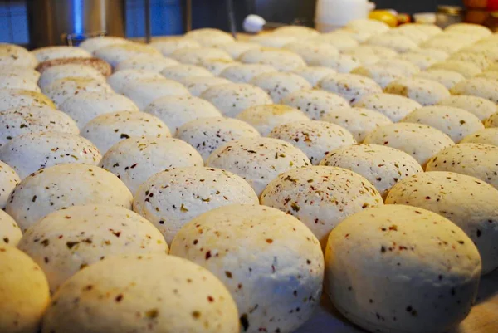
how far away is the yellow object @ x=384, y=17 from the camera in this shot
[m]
2.28
